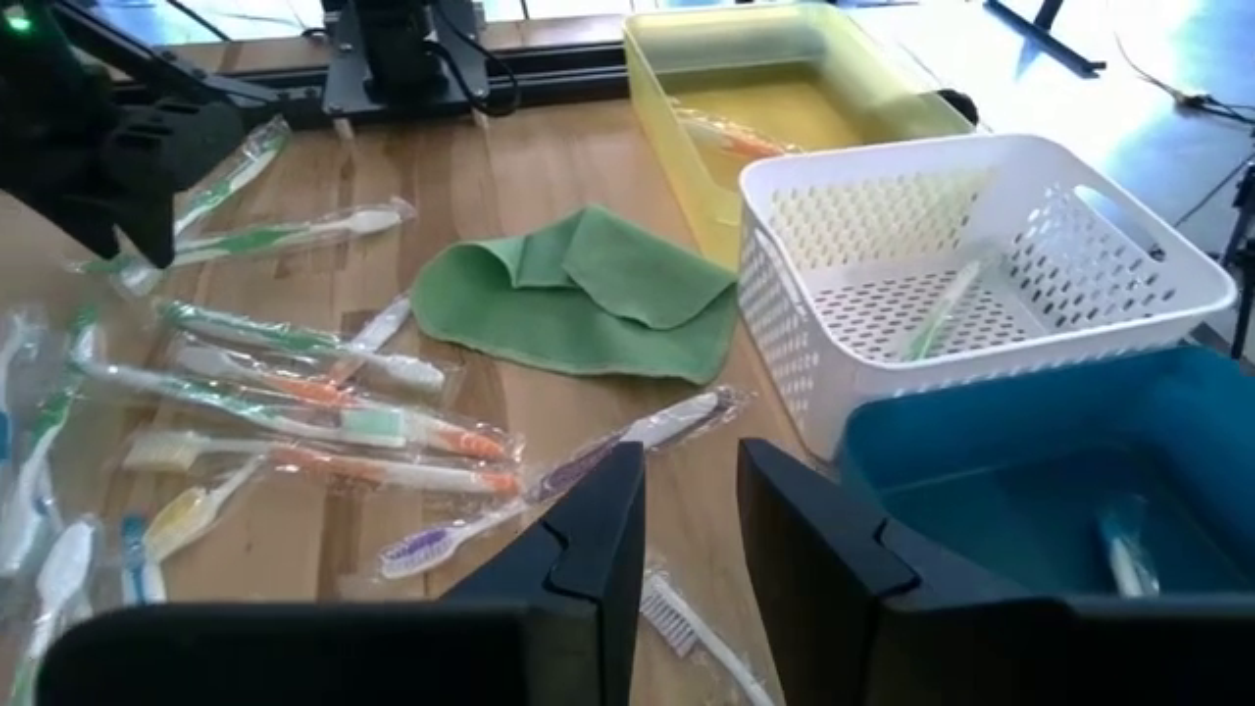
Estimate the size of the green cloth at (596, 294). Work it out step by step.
True span ≈ 17.1 cm
Edge pixels: (439, 255), (731, 328)
Apparent span = √((731 - 439)² + (328 - 255)²) = 301 px
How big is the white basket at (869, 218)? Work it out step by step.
True span ≈ 20.0 cm
Edge pixels: (748, 324), (1130, 198)
Apparent span = √((1130 - 748)² + (324 - 198)²) = 402 px
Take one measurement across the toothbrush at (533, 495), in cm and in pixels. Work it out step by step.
True span ≈ 18.2 cm
Edge pixels: (380, 572), (731, 396)
Apparent span = √((731 - 380)² + (572 - 396)²) = 393 px
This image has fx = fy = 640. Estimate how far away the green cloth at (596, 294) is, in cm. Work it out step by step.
Distance from the camera = focal length × true span / apparent span = 640 × 17.1 / 301 = 36.4 cm
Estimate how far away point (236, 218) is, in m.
0.423
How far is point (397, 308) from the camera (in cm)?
36.5
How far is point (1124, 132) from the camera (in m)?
2.164
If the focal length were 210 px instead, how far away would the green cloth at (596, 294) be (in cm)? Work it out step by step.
Distance from the camera = focal length × true span / apparent span = 210 × 17.1 / 301 = 11.9 cm
